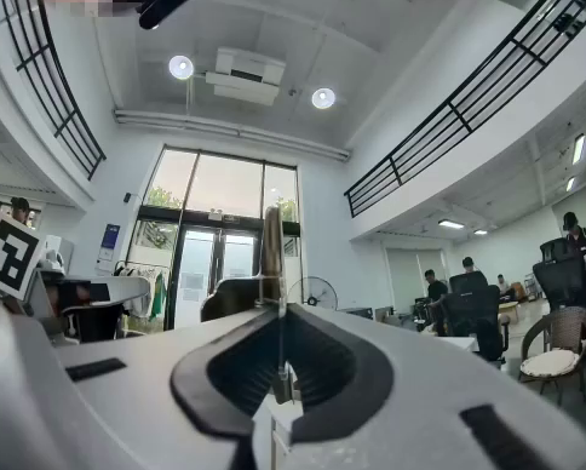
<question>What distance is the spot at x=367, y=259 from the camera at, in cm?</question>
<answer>about 434.9 cm</answer>
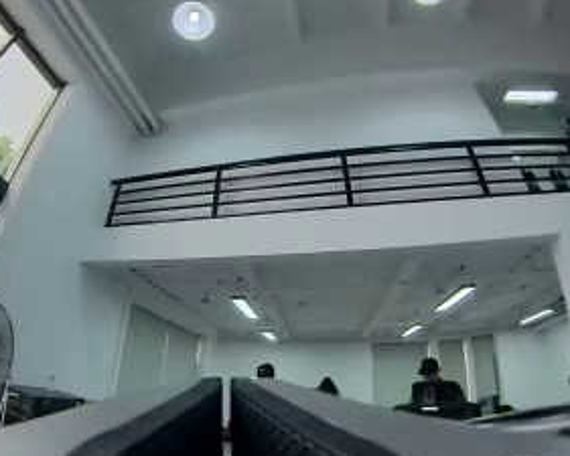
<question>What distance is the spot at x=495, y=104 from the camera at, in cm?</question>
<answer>about 459.1 cm</answer>
